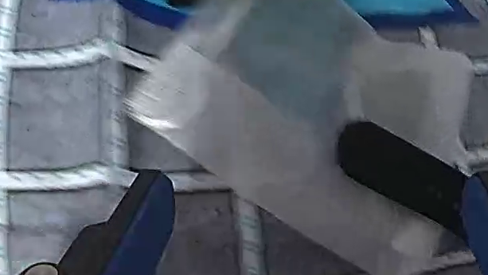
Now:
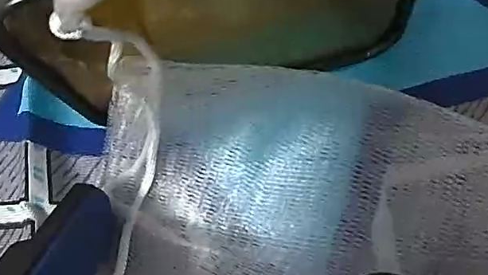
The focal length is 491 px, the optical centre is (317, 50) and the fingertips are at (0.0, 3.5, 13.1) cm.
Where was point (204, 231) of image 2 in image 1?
[256, 73]
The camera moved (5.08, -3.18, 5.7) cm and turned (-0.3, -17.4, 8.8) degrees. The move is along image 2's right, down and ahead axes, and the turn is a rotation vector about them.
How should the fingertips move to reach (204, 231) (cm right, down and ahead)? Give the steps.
Same point in image 1: (256, 73)
Lens distortion: large, but it has little effect on this depth
Corrected for the turn = (256, 73) rotated by (0.3, 17.4, -8.8) degrees = (410, 68)
Disparity in x = 410 − 204 = 206 px
Pixels from centre = 410 − 317 = 93 px
Depth = (focal length × move right − pixels from centre × move ahead) / disparity = (491 × 5.08 − 93 × 5.7) / 206 = (2494.28 − 530.1) / 206 = 1964.18 / 206 = 9.5 cm
Right of the camera ≈ -2.3 cm
Down from the camera ≈ 3.8 cm
Offset = (right, down, depth) − fingertips = (-2.3, 3.8, 9.5) − (0.0, 3.5, 13.1) = (-2.3, 0.3, -3.6) cm
Would closing now pinch that exact spot? maybe
